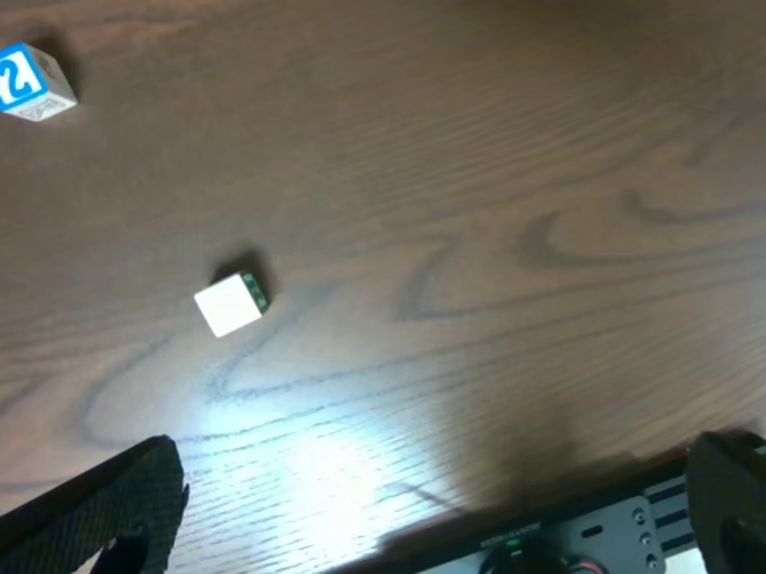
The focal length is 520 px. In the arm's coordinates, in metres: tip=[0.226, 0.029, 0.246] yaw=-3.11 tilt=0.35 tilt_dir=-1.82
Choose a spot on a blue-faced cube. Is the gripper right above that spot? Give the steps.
Blue-faced cube: at (21, 72)
Going straight down, the gripper lands at: (388, 302)
Offset right in the image ≈ -0.204 m
Offset up in the image ≈ 0.135 m
Image right, in the arm's axes = (cos(yaw), sin(yaw)) = (cos(-3.11), sin(-3.11)) = (-1.000, -0.032)
Image up, in the arm's axes = (-sin(yaw), cos(yaw)) = (0.032, -1.000)
Move = offset right × image right + offset up × image up = -0.204 × (-1.000, -0.032) + 0.135 × (0.032, -1.000) = (0.208, -0.128) m
Target = tip + move = (0.226, 0.029) + (0.208, -0.128) = (0.434, -0.099) m
Length of the move = √(0.208² + (-0.128)²) = 0.244 m
Lined up (within 0.02 m)? 0.244 ≥ 0.02, so no
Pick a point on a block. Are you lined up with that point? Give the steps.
Block: at (230, 302)
Going straight down, the gripper lands at: (388, 302)
Offset right in the image ≈ -0.096 m
Offset up in the image ≈ 0.005 m
Image right, in the arm's axes = (cos(yaw), sin(yaw)) = (cos(-3.11), sin(-3.11)) = (-1.000, -0.032)
Image up, in the arm's axes = (-sin(yaw), cos(yaw)) = (0.032, -1.000)
Move = offset right × image right + offset up × image up = -0.096 × (-1.000, -0.032) + 0.005 × (0.032, -1.000) = (0.096, -0.002) m
Target = tip + move = (0.226, 0.029) + (0.096, -0.002) = (0.322, 0.027) m
Length of the move = √(0.096² + (-0.002)²) = 0.096 m
Lined up (within 0.02 m)? 0.096 ≥ 0.02, so no
